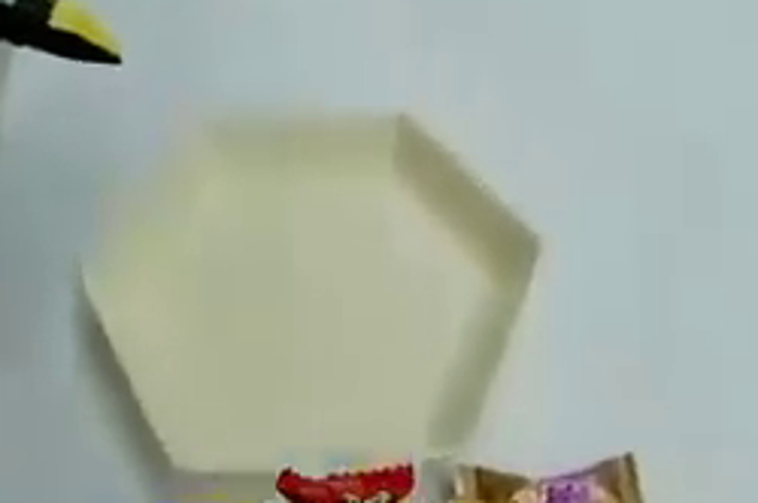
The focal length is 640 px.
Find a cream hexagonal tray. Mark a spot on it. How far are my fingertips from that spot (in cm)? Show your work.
Where the fingertips would meet: at (414, 483), depth ≈ 12.8 cm
Cream hexagonal tray: at (307, 292), depth ≈ 32.0 cm
Forward = object depth - fingertip depth = 32.0 - 12.8 = 19.2 cm
Right of the fingertips ≈ -3.8 cm
Down from the fingertips ≈ -2.0 cm
Straight-line distance = √(forward² + right² + down²) = √(19.2² + (-3.8)² + (-2.0)²) = 19.7 cm
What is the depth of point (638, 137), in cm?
40.8
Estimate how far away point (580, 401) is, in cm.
28.8
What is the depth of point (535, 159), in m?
0.390
